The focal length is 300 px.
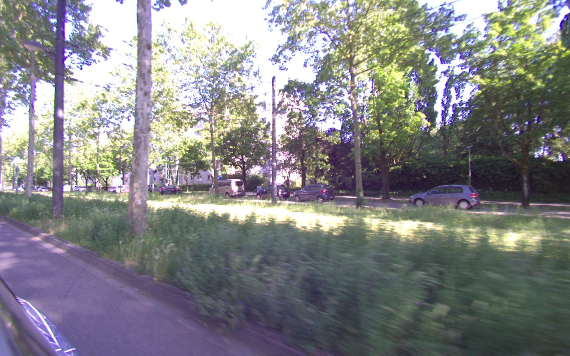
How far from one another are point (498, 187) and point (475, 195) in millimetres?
10933

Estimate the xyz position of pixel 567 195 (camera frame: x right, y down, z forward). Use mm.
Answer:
(21719, 1367, 22456)

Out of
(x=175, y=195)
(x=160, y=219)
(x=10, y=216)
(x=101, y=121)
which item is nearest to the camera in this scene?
(x=160, y=219)

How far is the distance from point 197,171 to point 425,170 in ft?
98.5

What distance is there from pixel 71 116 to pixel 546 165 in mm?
58675

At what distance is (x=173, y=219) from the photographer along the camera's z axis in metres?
8.58

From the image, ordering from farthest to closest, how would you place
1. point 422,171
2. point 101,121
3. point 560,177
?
point 101,121 → point 422,171 → point 560,177

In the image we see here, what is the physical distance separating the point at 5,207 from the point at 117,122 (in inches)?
1256

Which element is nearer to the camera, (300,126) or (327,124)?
(300,126)

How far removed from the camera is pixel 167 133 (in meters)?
68.2

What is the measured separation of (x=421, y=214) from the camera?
1136 centimetres

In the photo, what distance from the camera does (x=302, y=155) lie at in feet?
101

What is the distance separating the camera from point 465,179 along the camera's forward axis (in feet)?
89.5

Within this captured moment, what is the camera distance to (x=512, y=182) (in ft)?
82.9

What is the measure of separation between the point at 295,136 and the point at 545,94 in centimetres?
1988

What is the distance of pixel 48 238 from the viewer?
7.60 metres

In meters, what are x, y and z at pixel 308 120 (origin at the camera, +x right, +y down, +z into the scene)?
(2.99, -5.81, 31.50)

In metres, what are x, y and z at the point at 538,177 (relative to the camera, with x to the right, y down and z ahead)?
(19.78, 0.02, 22.68)

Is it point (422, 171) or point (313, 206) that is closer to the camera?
point (313, 206)

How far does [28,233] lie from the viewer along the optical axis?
29.4 feet

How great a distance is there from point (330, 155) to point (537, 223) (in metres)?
31.8

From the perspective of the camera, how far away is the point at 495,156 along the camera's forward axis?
86.4 ft

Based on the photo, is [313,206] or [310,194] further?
[310,194]
